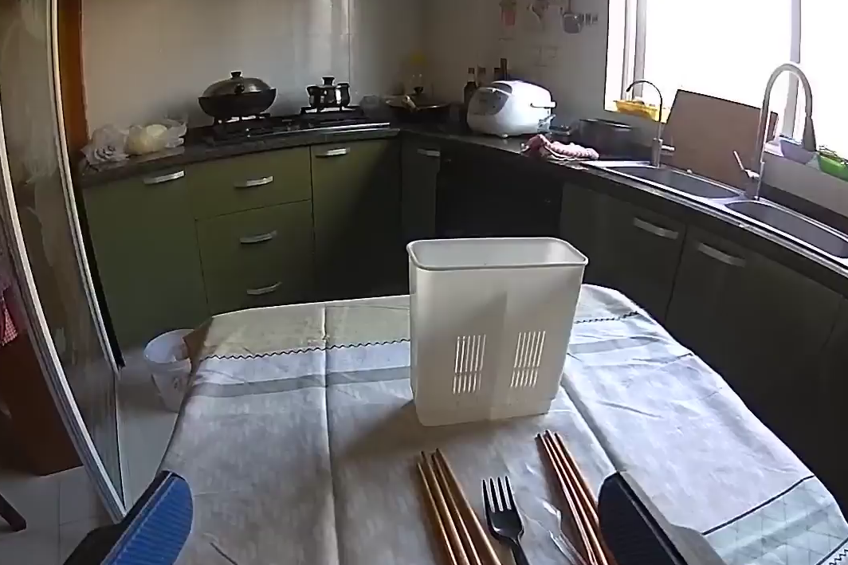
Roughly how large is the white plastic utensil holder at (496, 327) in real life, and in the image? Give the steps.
Real size: about 16.9 cm
Edges: (496, 238), (501, 420)
Size in the image = sqrt((501 - 496)^2 + (420 - 238)^2) = 182 px
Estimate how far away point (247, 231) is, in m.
1.802
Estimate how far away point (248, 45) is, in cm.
189.7
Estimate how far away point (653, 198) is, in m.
1.005
